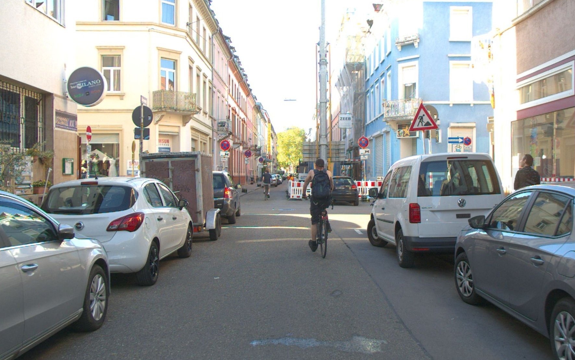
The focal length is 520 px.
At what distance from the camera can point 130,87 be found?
28.5 metres

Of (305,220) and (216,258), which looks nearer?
(216,258)

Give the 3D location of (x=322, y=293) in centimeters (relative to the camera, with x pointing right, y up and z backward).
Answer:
(45, -140, -680)

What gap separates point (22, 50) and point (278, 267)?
25.4 ft

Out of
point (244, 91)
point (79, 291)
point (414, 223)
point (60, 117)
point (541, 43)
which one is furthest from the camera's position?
point (244, 91)

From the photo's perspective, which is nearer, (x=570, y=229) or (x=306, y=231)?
(x=570, y=229)

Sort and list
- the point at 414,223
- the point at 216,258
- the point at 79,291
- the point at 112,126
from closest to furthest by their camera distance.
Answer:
1. the point at 79,291
2. the point at 414,223
3. the point at 216,258
4. the point at 112,126

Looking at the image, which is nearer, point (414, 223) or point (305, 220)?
point (414, 223)

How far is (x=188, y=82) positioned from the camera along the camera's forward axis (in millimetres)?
30522

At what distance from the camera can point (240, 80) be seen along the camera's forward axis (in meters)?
59.3

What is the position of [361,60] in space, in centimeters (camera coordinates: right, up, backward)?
(570, 874, -4009)

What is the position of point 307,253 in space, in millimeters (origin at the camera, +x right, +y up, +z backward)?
(382, -1343, -10094)

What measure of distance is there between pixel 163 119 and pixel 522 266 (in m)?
26.1

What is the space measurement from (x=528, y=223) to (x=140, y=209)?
16.0 ft

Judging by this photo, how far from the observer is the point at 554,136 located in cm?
1583

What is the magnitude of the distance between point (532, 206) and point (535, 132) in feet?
28.5

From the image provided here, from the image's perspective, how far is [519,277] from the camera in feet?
16.1

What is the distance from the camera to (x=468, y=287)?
646 centimetres

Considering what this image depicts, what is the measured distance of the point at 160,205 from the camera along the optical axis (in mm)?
8130

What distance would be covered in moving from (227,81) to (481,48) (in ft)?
117

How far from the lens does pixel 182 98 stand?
29.8 m

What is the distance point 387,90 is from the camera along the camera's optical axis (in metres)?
32.1

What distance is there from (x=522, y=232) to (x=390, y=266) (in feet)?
12.4
